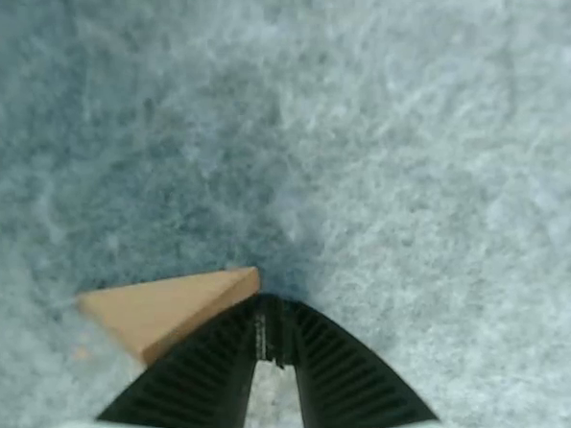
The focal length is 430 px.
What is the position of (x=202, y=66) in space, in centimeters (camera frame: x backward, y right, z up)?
(-9.8, -1.8, 3.3)

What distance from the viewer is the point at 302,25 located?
0.095 m

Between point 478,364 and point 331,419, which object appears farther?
point 478,364

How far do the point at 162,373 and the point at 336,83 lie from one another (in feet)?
0.236

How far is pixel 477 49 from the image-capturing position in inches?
3.71

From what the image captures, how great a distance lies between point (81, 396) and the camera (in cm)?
12.7

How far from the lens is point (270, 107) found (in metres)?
0.100

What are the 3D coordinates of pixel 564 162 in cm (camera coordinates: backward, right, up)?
(-10.0, 6.6, 1.2)

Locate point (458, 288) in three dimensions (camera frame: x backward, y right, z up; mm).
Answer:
(-111, 45, -19)

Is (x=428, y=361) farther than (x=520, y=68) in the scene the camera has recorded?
Yes

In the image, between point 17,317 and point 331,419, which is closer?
point 331,419

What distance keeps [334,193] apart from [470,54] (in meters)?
0.043

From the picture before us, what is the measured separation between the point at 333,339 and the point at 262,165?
4.4 centimetres

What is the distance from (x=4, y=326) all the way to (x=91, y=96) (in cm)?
6.8

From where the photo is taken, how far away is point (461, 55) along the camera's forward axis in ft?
0.311

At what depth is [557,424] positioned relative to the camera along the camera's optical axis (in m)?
0.123

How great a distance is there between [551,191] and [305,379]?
0.241 ft

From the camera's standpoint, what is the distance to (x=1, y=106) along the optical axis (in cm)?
10.2

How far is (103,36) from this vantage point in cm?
9.7

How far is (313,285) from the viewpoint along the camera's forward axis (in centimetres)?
11.3
